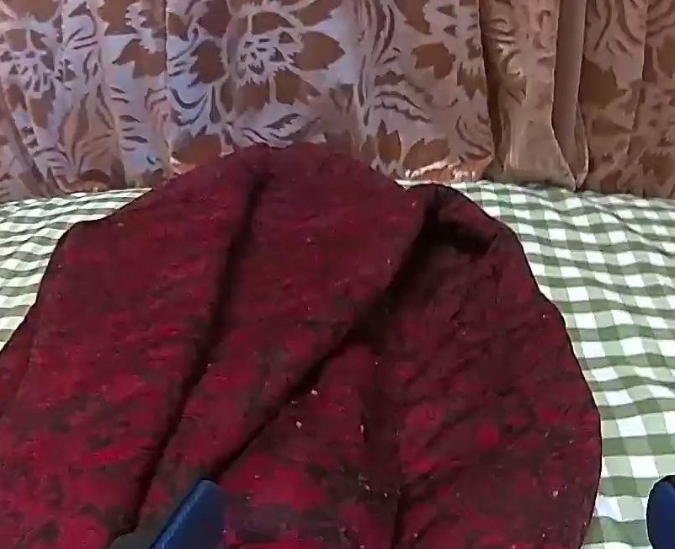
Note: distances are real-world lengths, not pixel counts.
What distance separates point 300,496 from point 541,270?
0.995 feet

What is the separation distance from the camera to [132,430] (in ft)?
0.560

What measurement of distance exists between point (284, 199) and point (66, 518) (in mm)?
301

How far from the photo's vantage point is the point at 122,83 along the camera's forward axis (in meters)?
0.521

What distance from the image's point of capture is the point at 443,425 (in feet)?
0.751

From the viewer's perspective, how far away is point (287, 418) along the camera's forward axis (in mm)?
185

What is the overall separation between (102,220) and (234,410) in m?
0.293

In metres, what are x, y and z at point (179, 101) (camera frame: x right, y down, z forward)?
(-0.177, -0.190, 0.531)

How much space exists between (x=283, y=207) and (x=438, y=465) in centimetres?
24.5

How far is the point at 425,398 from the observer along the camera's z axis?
0.826ft

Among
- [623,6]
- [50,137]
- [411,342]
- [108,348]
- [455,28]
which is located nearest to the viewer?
[108,348]

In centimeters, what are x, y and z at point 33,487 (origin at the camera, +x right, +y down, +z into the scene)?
(-11.7, 7.2, 15.7)

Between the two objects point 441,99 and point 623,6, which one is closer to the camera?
point 623,6

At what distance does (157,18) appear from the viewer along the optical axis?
477mm

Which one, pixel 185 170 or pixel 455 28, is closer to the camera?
pixel 455 28

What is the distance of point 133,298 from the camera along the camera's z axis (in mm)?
277

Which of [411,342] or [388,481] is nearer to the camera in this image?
[388,481]

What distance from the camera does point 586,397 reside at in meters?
0.216

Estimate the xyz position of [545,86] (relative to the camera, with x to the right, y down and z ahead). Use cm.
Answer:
(17.9, -17.5, 42.1)

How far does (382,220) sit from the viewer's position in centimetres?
33.8

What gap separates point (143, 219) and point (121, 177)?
0.929 feet

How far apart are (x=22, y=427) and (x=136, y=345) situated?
0.066 metres

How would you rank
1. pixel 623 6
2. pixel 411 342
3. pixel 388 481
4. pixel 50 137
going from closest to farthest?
pixel 388 481 < pixel 411 342 < pixel 623 6 < pixel 50 137
